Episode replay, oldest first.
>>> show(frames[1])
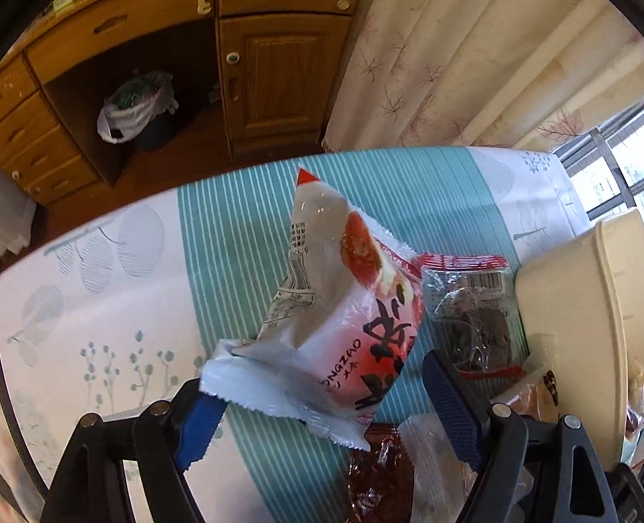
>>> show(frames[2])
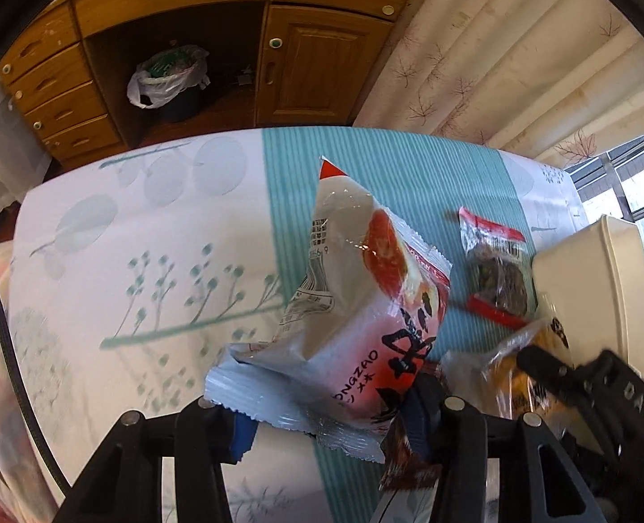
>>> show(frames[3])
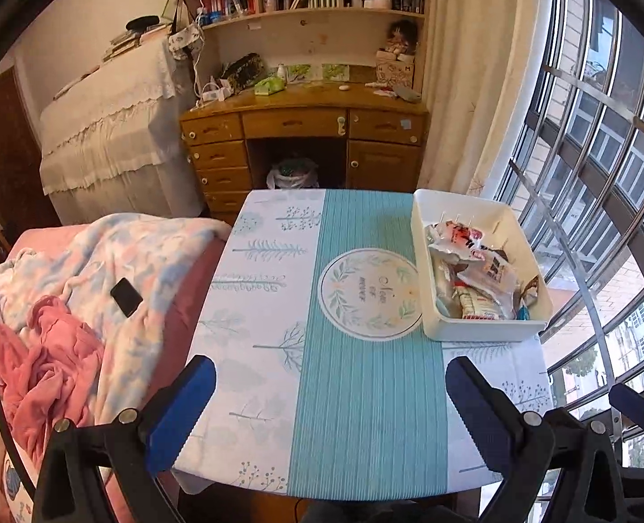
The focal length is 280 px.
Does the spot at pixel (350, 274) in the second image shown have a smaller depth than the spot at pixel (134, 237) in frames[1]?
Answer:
Yes
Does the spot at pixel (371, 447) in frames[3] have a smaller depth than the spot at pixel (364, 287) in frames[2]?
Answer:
No
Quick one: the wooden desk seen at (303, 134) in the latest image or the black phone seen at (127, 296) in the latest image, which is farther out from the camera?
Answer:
The wooden desk
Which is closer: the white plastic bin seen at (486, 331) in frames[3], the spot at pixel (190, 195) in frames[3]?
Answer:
The white plastic bin seen at (486, 331) in frames[3]
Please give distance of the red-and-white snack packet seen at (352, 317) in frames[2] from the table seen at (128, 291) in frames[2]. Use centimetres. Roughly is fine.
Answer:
Roughly 12 cm
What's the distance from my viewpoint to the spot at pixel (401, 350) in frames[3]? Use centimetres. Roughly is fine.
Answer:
Roughly 42 cm
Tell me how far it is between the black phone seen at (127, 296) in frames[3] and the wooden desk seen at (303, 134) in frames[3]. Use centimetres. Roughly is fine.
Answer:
Roughly 98 cm
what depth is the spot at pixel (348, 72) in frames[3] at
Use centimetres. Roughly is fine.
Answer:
Roughly 134 cm
